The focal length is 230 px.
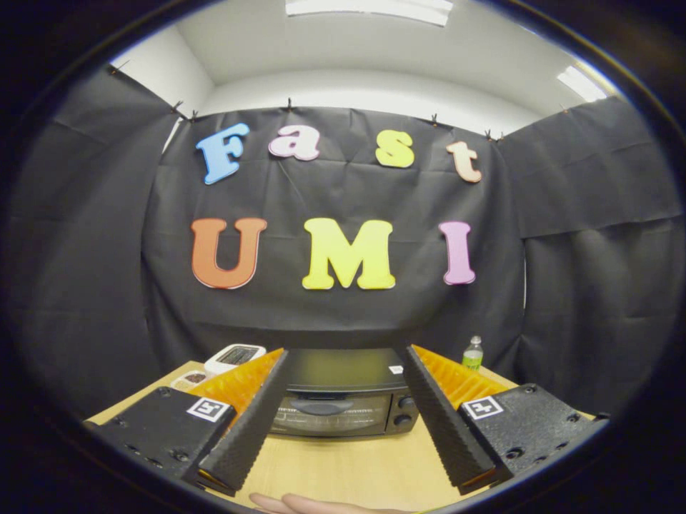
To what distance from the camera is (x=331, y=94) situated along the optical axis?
1.215 metres

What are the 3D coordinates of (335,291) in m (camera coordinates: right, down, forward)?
(-0.028, 0.148, 0.868)

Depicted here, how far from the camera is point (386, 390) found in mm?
330

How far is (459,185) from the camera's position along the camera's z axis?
1096mm

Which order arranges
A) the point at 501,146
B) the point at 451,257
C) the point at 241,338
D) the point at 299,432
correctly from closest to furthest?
the point at 299,432, the point at 241,338, the point at 451,257, the point at 501,146

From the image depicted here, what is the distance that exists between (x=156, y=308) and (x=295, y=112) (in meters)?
1.382

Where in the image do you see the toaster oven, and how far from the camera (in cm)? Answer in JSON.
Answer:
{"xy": [342, 400], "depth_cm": 31.3}

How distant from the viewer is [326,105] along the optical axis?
1.176 meters

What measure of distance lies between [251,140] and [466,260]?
1.260 m

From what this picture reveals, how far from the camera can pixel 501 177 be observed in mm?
1139

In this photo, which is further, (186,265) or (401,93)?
(401,93)

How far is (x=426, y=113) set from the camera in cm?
128.4

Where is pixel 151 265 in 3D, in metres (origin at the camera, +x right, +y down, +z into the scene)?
(-0.824, 0.032, 0.758)

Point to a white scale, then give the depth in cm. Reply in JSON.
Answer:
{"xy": [235, 355], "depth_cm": 53.2}

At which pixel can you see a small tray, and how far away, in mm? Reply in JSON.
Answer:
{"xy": [194, 379], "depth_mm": 525}

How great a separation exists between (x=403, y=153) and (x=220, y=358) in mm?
1292

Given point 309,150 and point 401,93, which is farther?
point 401,93

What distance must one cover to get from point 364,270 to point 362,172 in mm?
533

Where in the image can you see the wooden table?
(342,467)

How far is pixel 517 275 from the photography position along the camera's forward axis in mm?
951

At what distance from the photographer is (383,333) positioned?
32.41 inches
